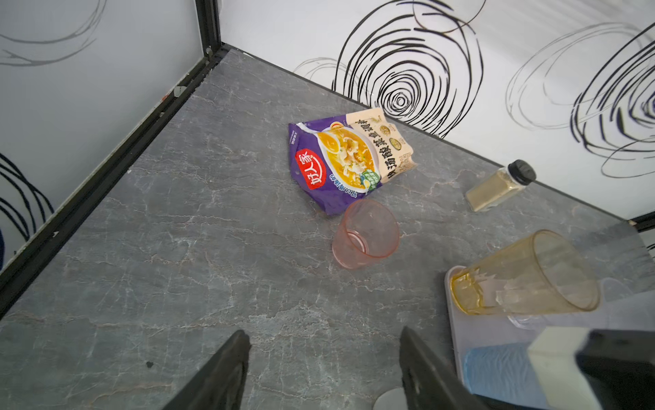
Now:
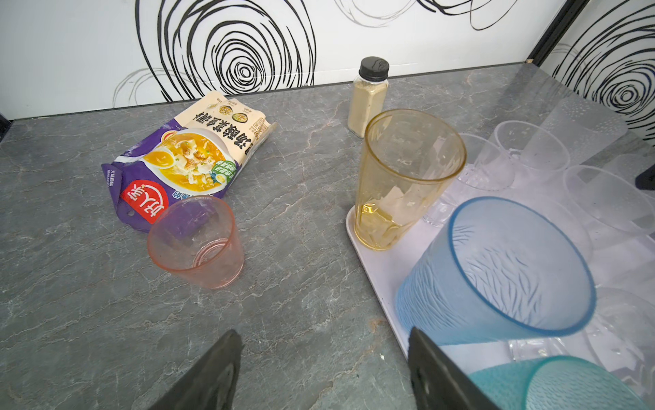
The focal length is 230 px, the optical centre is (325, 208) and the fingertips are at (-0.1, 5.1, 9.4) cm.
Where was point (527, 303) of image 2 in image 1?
out of view
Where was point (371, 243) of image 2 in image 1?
[459, 302]
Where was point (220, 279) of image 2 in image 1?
[347, 261]
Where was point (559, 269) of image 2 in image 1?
out of view
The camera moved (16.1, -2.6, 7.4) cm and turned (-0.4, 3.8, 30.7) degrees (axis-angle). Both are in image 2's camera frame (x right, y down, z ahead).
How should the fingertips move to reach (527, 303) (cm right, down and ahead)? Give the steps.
In image 1: out of view, so can't triangulate
Estimated depth ≈ 16.5 cm
Right of the camera ≈ 14.6 cm
Down from the camera ≈ 6.4 cm
From the fingertips = (right, down, depth) − fingertips = (14.6, 6.4, 16.5) − (-0.1, 5.1, 9.4) = (14.7, 1.3, 7.1) cm
Would the fingertips close on that exact spot? no
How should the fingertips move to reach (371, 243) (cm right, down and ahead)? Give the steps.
In image 1: (459, 302)
Lens distortion: small
Corrected for the turn = (459, 302) rotated by (0.4, -3.8, -30.7) degrees = (467, 222)
Parallax in x = 467 − 371 = 96 px
Pixels from centre = 467 − 325 = 142 px
Depth = (focal length × move right − pixels from centre × move ahead) ÷ parallax = (230 × 16.1 − 142 × 7.4) ÷ 96 = (3703 − 1050.8) ÷ 96 = 2652.2 ÷ 96 = 27.6 cm
Right of the camera ≈ 5.5 cm
Down from the camera ≈ 4.0 cm
From the fingertips = (right, down, depth) − fingertips = (5.5, 4.0, 27.6) − (-0.1, 5.1, 9.4) = (5.6, -1.1, 18.2) cm
Would the fingertips close on that exact spot? no
